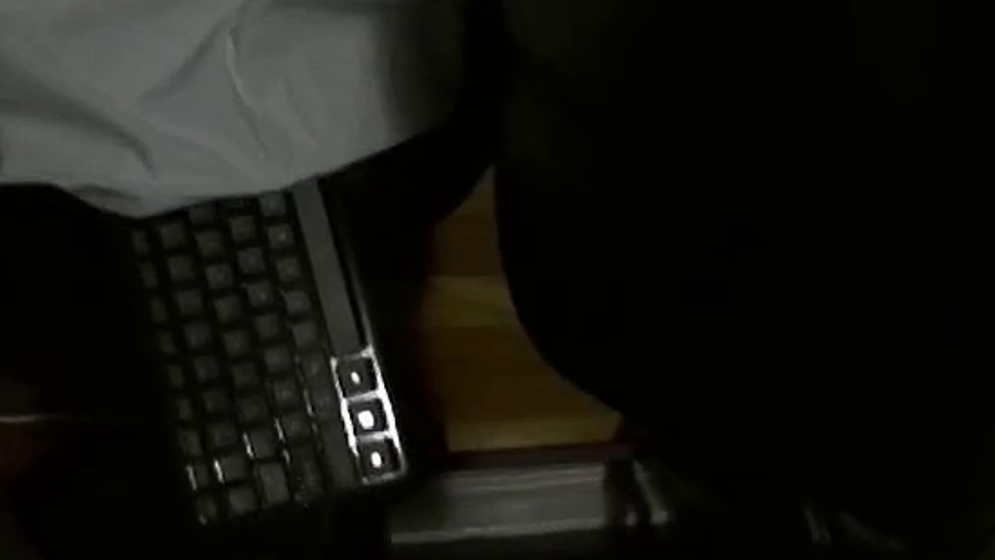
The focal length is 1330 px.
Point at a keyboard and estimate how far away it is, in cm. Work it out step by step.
Pixel: (289, 443)
Opposite edges: (233, 200), (304, 509)
Size in the image = √((304 − 233)² + (509 − 200)²) = 317 px
Real size ≈ 17.6 cm
Depth = focal length × real size / size in the image = 1330 × 17.6 / 317 = 73.8 cm
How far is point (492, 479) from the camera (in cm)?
146.4
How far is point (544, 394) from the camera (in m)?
1.423
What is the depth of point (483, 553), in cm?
147.9
